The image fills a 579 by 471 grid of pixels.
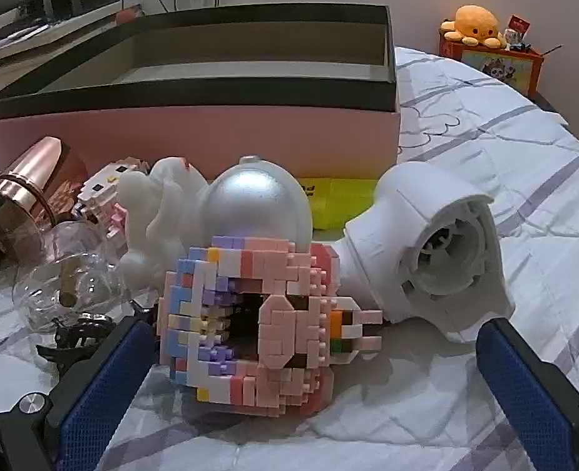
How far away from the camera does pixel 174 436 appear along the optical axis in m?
0.099

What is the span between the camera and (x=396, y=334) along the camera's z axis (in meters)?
0.121

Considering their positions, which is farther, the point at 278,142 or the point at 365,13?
the point at 365,13

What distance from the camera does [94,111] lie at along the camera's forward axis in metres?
0.178

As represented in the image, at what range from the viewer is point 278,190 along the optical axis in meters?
0.131

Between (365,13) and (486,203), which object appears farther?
(365,13)

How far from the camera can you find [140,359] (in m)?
0.100

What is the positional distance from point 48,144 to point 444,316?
202 millimetres

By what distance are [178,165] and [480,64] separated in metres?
1.156

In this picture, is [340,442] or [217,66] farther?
[217,66]

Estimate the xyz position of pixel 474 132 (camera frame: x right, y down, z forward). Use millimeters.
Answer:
(120, -66, 224)

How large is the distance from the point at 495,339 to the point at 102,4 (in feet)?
4.575

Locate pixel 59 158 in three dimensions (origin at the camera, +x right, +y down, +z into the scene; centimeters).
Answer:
(-12.0, -3.8, 17.2)

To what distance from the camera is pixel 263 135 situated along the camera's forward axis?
0.168 meters

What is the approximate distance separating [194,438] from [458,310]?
92mm

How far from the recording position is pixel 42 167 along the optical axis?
0.162 m

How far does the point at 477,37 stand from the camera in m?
0.937

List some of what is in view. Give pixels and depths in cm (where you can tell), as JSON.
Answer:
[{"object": "white hair dryer", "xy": [439, 259], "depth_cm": 12.0}, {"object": "orange plush", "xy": [474, 24], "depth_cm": 91.8}, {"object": "pastel brick model", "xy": [258, 322]}, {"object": "rose-gold cup", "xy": [32, 190], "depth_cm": 15.0}, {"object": "silver dome", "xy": [258, 196], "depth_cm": 12.8}]
